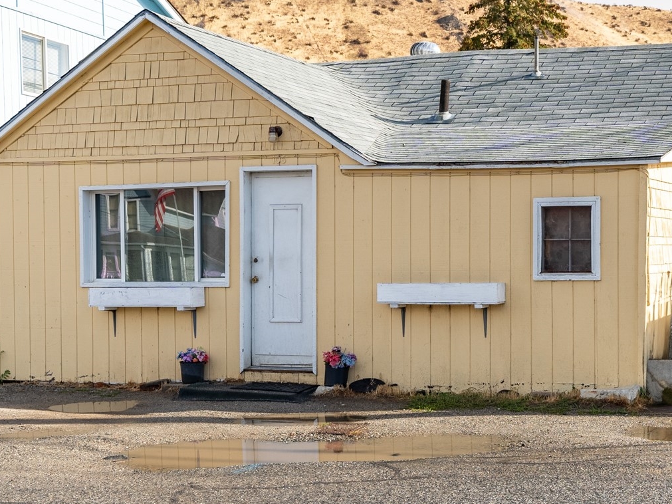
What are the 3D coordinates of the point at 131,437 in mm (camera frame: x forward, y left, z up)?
(9921, 1804, -1640)

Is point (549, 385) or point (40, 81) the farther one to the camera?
point (40, 81)

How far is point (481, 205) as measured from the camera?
38.6ft

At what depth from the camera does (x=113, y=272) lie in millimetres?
13379

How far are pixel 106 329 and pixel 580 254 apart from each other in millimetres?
5670

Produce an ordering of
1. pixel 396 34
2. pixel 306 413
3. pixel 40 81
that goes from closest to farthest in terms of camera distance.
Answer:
pixel 306 413, pixel 40 81, pixel 396 34

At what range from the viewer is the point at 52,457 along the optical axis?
9113mm

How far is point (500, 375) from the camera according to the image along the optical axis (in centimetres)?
1172

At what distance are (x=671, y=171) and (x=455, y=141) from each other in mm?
2451

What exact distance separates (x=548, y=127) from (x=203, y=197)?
4206 millimetres

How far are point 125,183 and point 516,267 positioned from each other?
15.7 ft

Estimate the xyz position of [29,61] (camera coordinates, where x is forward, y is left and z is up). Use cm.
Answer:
(1907, 529, 329)

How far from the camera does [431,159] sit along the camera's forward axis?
11.9m

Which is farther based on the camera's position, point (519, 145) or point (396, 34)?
point (396, 34)

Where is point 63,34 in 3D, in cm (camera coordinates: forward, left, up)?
(1997, 494, 394)

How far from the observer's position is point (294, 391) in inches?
471

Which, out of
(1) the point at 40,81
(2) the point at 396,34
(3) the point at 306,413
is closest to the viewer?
(3) the point at 306,413

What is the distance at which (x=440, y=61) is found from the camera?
16326 millimetres

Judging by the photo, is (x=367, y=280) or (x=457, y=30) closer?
(x=367, y=280)

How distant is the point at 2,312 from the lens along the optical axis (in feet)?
45.3

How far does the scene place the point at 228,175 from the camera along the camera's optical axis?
12768mm

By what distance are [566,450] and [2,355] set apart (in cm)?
777

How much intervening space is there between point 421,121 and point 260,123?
259 cm
